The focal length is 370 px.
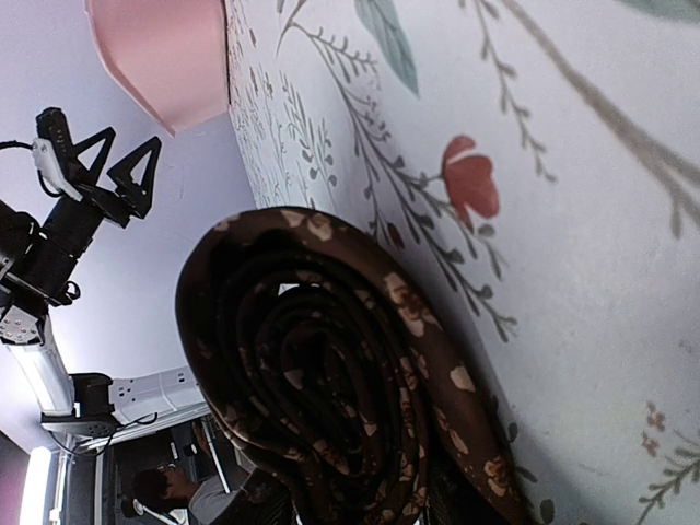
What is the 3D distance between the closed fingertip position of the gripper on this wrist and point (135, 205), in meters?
0.35

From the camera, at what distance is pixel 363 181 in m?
0.08

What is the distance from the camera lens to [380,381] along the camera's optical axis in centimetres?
7.1

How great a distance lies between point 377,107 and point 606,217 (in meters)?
0.04

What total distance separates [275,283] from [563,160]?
0.06 meters

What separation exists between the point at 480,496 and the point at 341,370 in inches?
1.56

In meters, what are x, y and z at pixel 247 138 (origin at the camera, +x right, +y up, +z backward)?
(-0.099, 0.116, -0.336)

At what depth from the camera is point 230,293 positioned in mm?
78

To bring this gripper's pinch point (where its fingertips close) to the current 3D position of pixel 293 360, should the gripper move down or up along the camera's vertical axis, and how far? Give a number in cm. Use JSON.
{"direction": "up", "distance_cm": 3.1}

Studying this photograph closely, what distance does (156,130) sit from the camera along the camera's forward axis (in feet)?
1.81

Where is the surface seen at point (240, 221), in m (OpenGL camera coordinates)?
(-0.022, 0.008, -0.071)

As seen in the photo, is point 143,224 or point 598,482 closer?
point 598,482

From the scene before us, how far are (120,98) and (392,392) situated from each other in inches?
25.78

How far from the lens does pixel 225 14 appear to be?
20.3 cm

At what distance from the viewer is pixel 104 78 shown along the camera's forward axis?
18.67 inches

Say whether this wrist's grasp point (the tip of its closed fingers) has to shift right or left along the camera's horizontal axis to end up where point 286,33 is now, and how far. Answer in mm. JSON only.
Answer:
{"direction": "left", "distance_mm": 20}

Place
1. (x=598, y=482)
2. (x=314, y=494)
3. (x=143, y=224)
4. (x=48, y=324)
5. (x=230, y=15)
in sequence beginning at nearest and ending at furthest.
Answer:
(x=598, y=482) < (x=314, y=494) < (x=230, y=15) < (x=48, y=324) < (x=143, y=224)

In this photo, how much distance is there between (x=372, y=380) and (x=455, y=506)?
0.03 metres

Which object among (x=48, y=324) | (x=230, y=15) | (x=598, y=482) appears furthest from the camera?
(x=48, y=324)

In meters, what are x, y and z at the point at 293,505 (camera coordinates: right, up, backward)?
(-0.013, -0.055, -0.071)

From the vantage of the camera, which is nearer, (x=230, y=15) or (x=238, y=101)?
(x=230, y=15)

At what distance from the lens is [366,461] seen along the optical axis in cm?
7.2

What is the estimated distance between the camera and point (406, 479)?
6.6 centimetres

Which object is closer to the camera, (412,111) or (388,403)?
(412,111)

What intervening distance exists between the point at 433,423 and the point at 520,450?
0.062 ft

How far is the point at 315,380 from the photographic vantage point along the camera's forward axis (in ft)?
0.25

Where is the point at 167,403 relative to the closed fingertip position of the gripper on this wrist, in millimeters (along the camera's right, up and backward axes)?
(-291, -173, -417)
